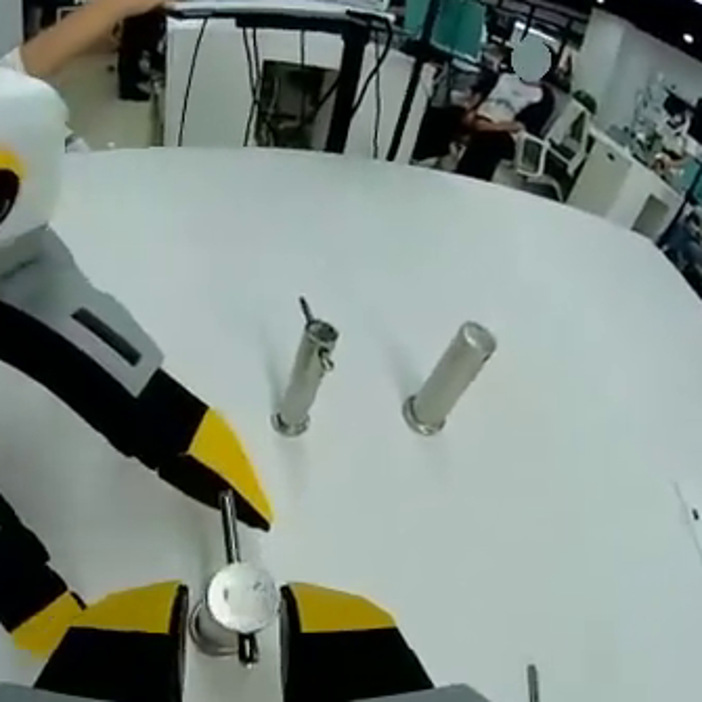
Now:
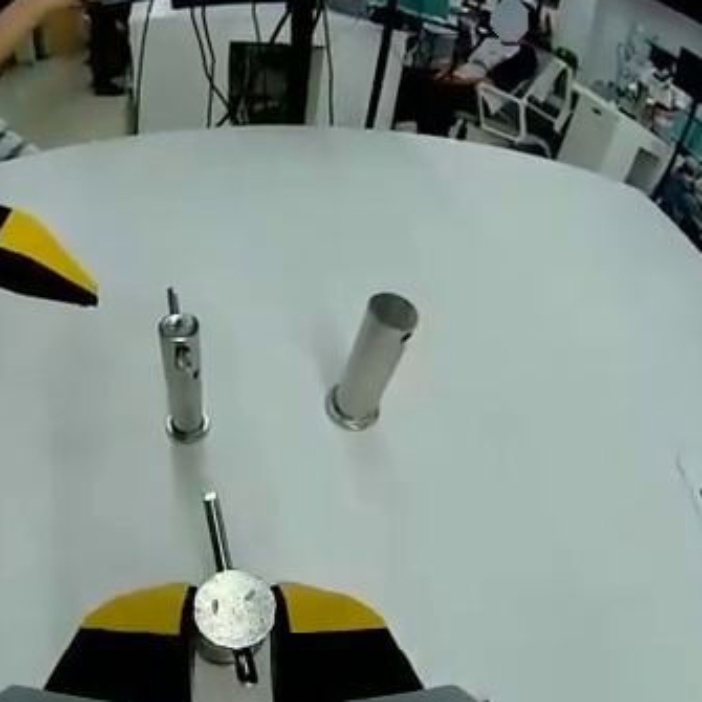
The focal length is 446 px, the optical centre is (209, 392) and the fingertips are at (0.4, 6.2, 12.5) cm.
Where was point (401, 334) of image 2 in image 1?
[482, 357]
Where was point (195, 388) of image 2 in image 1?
[314, 386]
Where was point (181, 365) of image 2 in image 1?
[325, 364]
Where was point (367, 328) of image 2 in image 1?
[455, 349]
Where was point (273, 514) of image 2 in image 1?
[355, 504]
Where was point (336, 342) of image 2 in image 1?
[408, 360]
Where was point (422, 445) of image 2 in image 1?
[478, 454]
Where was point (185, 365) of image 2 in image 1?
[328, 365]
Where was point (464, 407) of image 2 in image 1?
[511, 426]
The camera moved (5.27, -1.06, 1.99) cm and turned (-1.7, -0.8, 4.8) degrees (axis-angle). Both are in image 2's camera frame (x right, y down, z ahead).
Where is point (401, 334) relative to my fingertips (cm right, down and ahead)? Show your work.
In image 1: (482, 357)
Lens distortion: too large to triangulate
Depth ≈ 14.8 cm
Right of the camera ≈ 6.9 cm
Down from the camera ≈ -2.1 cm
Offset = (right, down, depth) − fingertips = (6.9, -2.1, 14.8) − (0.4, 6.2, 12.5) = (6.5, -8.3, 2.3) cm
Between the fingers? no
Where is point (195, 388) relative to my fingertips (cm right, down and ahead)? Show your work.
In image 1: (314, 386)
Lens distortion: small
With the camera's turn undone = (314, 386) rotated by (1.7, 0.8, -4.8) degrees = (319, 364)
Parallax in x = 319 − 195 = 124 px
Pixels from centre = 319 − 209 = 110 px
Depth = (focal length × move right − pixels from centre × move ahead) ÷ parallax = (446 × 5.27 − 110 × 1.99) ÷ 124 = (2350.42 − 218.9) ÷ 124 = 2131.52 ÷ 124 = 17.2 cm
Right of the camera = (x − centre x) × depth ÷ focal length = (195 − 209) × 17.2 ÷ 446 = -0.5 cm
Down from the camera = (y − centre y) × depth ÷ focal length = (388 − 392) × 17.2 ÷ 446 = -0.2 cm
Offset = (right, down, depth) − fingertips = (-0.5, -0.2, 17.2) − (0.4, 6.2, 12.5) = (-0.9, -6.4, 4.7) cm
Between the fingers? no
